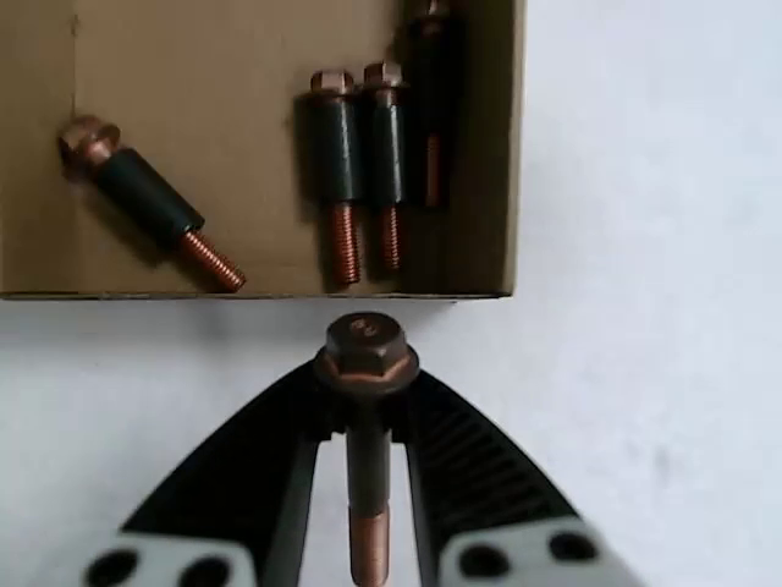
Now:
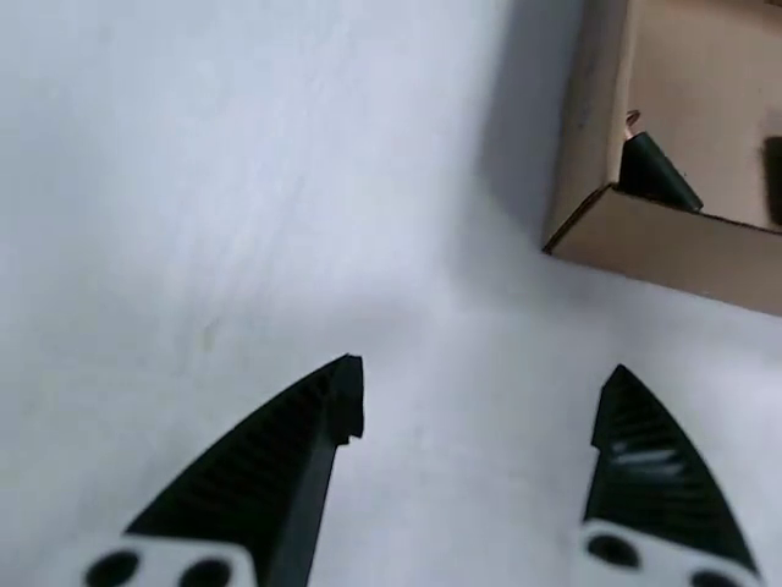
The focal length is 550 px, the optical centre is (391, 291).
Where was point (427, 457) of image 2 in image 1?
out of view
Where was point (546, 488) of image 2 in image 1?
[104, 516]
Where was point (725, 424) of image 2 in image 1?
hidden
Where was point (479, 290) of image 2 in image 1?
[9, 350]
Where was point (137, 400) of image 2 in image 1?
out of view
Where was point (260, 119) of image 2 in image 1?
out of view
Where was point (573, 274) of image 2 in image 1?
[107, 307]
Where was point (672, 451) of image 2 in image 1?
on the gripper
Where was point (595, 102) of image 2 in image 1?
[22, 159]
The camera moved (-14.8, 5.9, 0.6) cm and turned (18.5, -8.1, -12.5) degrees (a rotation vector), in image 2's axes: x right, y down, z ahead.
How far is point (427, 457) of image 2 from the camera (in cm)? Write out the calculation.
In image 1: out of view, so can't triangulate
Estimated depth ~ 17.6 cm
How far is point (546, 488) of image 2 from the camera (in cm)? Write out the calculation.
In image 1: (104, 516)
Lens distortion: small
Corrected for the turn = (104, 516) rotated by (-18.5, 8.1, 12.5) degrees = (89, 660)
Disparity in x = 89 - 546 = -457 px
Pixels from centre = 89 - 391 = -302 px
Depth = (focal length * move right - pixels from centre * move ahead) / disparity = (550 * (-14.8) - (-302) * 0.6) / (-457) = (-8140 - (-181.2)) / (-457) = -7958.8 / (-457) = 17.4 cm
